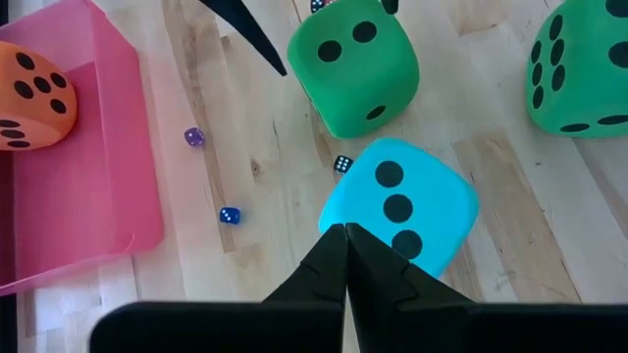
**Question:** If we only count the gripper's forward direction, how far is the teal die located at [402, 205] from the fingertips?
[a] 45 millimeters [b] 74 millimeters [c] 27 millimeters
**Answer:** b

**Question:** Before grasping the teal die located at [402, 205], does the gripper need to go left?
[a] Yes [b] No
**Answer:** b

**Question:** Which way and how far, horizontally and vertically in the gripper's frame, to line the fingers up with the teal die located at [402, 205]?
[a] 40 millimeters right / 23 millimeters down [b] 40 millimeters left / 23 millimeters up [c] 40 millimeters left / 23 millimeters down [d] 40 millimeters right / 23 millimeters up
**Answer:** a

